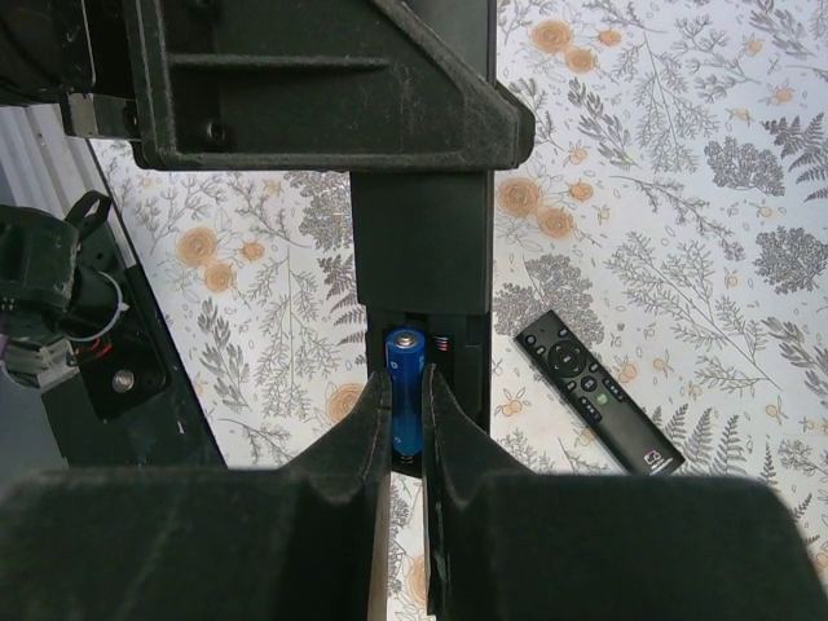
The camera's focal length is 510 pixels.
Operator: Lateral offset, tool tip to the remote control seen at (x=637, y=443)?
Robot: Right by 168 mm.
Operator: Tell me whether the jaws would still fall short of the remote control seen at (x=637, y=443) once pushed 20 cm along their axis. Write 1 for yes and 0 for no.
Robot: 0
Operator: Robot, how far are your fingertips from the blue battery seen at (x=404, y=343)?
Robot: 19 mm.
